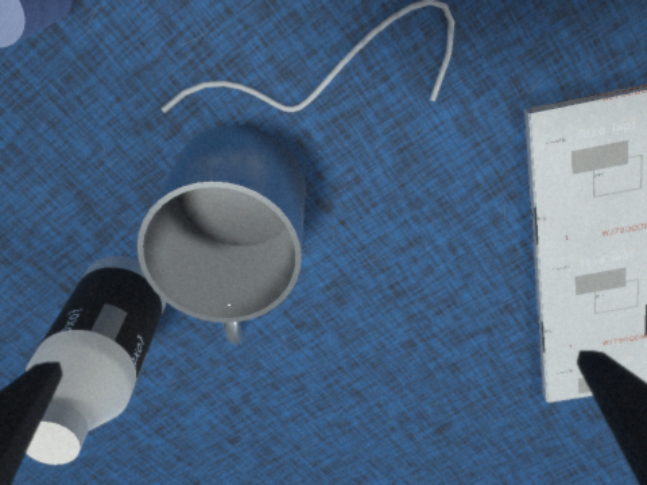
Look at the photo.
**Question:** Tell me how far it is between the mug @ 227,229 and the cylinder @ 8,18. Report lengths in centimeters.
**Answer:** 17.3

**Question:** Is the mug @ 227,229 in excess of 80 centimetres from the lens? Answer yes or no.
**Answer:** no

**Question:** Camera-to-bottle @ 95,354 range? Report lengths in centimeters.
**Answer:** 34.2

**Question:** Say the depth of the cylinder @ 8,18. Report lengths in centimeters.
**Answer:** 29.0

**Question:** Which lies at a shorter distance from the camera: the book @ 646,229 or point 103,468?
**Answer:** book @ 646,229

**Question:** What's the camera depth reading for point 33,11? Report lengths in centimeters.
**Answer:** 29.8

**Question:** Guess how far point 74,480 is from the lens. Report lengths in centimeters.
**Answer:** 53.1

